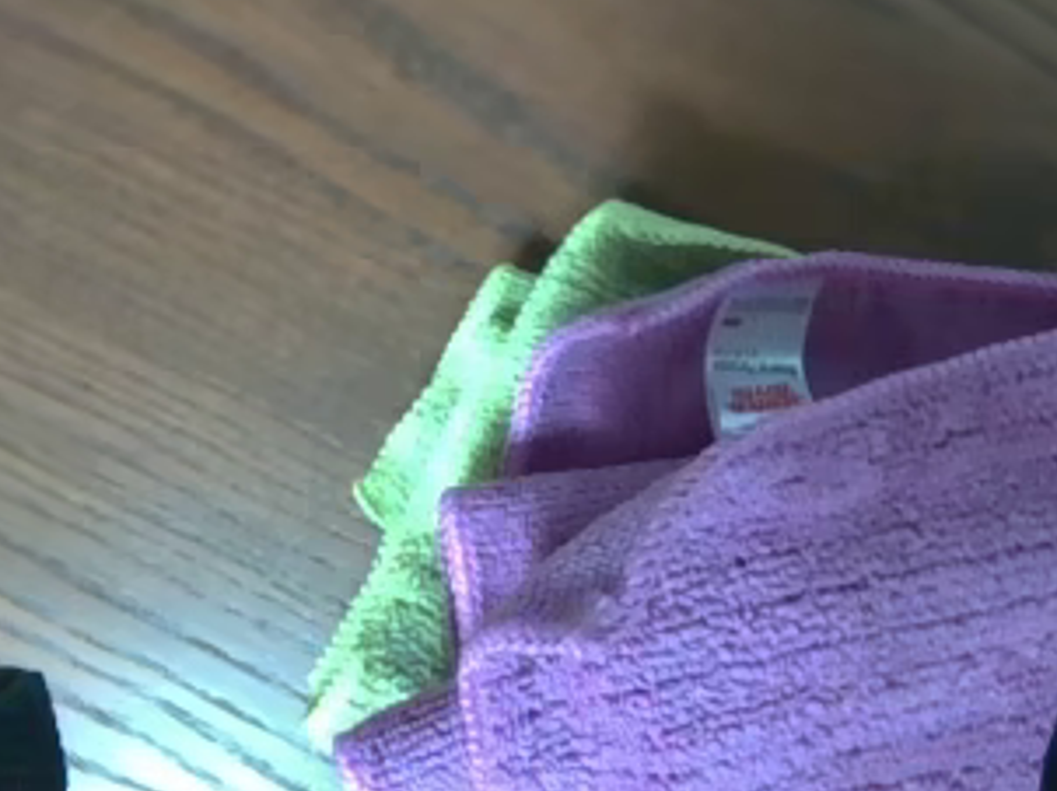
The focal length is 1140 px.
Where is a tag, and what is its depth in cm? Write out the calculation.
Location: (754, 348)
Opposite edges: (708, 358), (803, 358)
Span in the image = 803 − 708 = 95 px
Actual span ≈ 1.9 cm
Depth = focal length × actual span ÷ span in the image = 1140 × 1.9 ÷ 95 = 22.8 cm
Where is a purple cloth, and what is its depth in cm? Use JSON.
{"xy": [792, 614], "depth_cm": 18.1}
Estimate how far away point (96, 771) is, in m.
0.255
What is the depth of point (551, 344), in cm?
21.1
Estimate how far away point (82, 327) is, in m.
0.261
